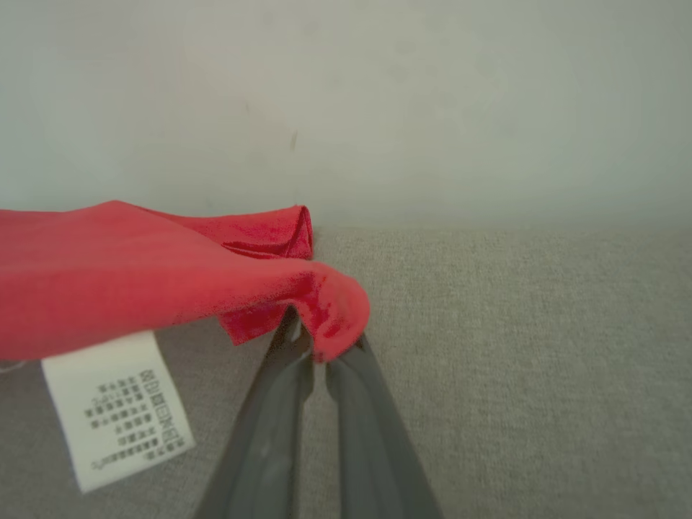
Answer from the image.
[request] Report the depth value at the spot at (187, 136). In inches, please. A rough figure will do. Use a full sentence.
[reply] The picture puts the spot at (187, 136) at a depth of 11 inches.
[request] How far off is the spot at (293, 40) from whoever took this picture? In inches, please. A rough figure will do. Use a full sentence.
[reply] Seen from the camera, the spot at (293, 40) lies at a depth of 9 inches.
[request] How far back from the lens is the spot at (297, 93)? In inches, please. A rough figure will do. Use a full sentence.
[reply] From the lens, the spot at (297, 93) is about 10 inches away.
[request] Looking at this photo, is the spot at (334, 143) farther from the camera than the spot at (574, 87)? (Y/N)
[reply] Y.
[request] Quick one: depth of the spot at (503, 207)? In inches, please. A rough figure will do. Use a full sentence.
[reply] Along the camera's viewing axis, the spot at (503, 207) is 11 inches out.
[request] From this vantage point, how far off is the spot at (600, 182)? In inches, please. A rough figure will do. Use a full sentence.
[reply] The distance from the camera to the spot at (600, 182) comes out to 10 inches.
